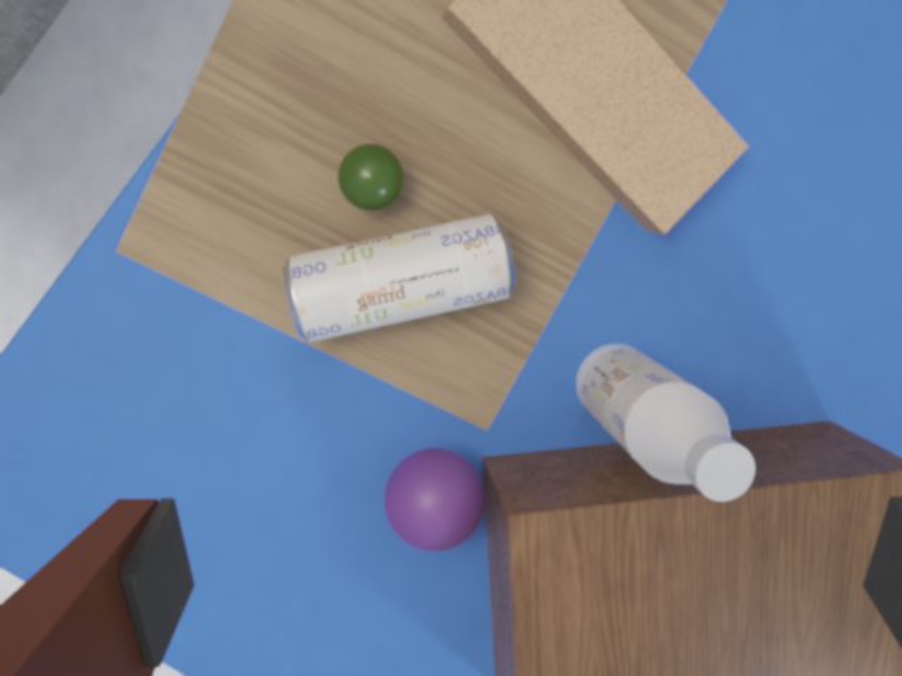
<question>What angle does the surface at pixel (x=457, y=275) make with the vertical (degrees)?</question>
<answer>86</answer>
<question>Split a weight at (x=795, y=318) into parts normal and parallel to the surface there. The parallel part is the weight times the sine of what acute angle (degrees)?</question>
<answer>0</answer>
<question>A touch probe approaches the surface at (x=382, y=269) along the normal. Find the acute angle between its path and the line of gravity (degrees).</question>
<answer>23</answer>
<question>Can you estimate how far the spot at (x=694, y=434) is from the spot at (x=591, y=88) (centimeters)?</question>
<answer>21</answer>
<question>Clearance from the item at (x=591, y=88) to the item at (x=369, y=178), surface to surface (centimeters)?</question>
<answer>8</answer>
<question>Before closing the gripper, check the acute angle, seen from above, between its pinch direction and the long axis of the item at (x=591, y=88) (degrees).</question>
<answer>44</answer>
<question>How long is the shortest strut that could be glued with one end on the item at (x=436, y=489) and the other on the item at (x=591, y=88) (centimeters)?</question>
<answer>19</answer>
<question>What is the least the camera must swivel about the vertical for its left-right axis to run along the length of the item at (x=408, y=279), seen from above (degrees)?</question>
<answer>11</answer>
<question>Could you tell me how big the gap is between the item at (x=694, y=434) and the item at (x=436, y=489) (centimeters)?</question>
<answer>8</answer>
